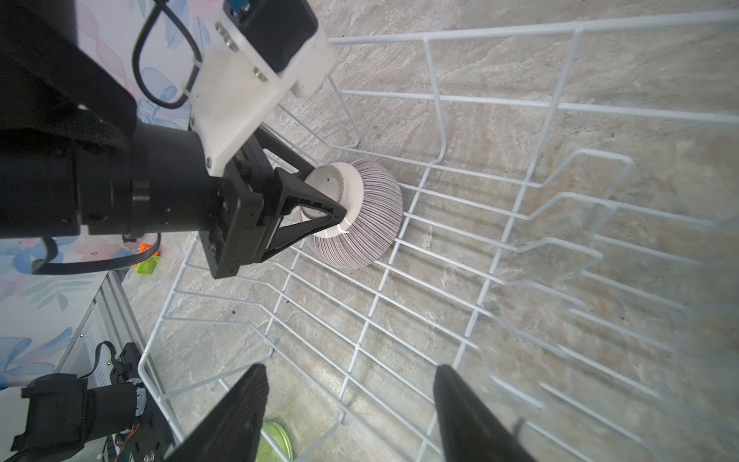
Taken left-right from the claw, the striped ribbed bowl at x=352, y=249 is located 0.5 centimetres to the right.
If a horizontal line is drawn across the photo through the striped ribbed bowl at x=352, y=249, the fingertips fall below it.
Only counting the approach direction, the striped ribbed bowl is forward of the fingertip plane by 13.8 centimetres.
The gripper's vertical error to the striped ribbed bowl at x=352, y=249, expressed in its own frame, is 3.1 centimetres down.
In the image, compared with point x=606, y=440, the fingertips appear higher.
